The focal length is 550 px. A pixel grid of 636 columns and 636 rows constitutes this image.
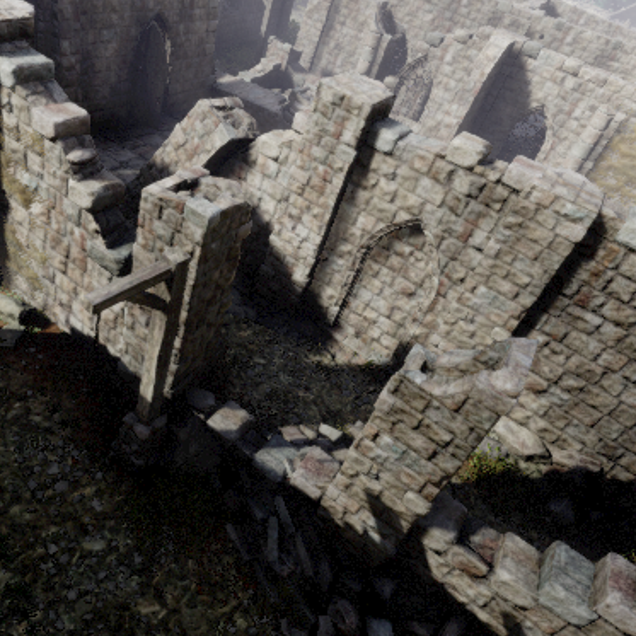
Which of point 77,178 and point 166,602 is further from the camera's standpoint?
point 77,178

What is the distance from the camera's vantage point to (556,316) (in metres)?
11.5

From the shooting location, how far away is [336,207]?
495 inches

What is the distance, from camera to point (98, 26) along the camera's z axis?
16030 millimetres

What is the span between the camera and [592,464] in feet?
41.5

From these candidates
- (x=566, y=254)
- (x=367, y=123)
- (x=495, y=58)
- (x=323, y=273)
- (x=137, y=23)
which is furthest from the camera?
(x=495, y=58)

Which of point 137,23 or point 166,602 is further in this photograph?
point 137,23

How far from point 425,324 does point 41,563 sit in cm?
899

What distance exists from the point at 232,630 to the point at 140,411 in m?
3.58

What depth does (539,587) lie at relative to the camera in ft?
27.7

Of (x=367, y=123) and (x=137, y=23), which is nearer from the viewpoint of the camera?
(x=367, y=123)

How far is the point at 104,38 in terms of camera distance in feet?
54.2

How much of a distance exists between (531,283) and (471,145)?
9.69ft

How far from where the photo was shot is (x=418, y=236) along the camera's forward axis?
490 inches

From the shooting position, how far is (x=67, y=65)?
1515cm

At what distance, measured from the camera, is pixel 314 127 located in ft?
38.3

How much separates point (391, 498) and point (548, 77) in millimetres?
19945

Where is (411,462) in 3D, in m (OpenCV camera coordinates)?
(1.27, 1.97, 7.93)

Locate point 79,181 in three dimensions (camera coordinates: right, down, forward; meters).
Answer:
(-4.29, -2.46, 9.26)

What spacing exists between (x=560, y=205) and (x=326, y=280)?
18.9 ft

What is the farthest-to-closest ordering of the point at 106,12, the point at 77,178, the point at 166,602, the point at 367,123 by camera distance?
the point at 106,12, the point at 367,123, the point at 77,178, the point at 166,602

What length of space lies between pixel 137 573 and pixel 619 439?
985cm

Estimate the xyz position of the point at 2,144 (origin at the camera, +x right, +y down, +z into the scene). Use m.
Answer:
(-6.01, -3.32, 9.67)
